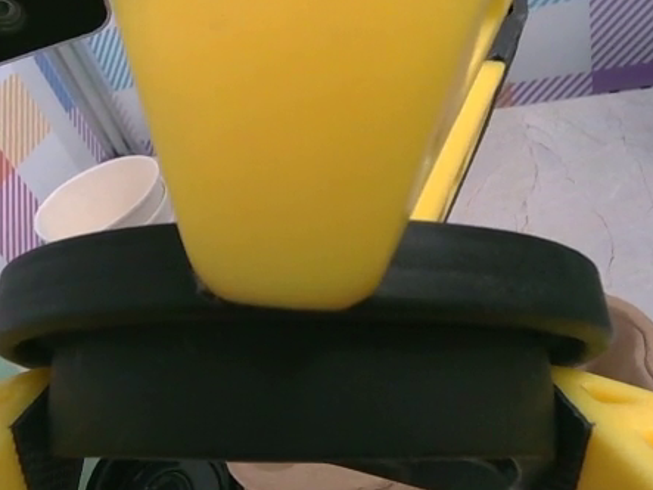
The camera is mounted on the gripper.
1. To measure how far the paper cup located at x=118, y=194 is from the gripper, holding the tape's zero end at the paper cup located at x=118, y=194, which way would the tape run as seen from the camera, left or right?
Right
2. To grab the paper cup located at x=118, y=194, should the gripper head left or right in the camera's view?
Left
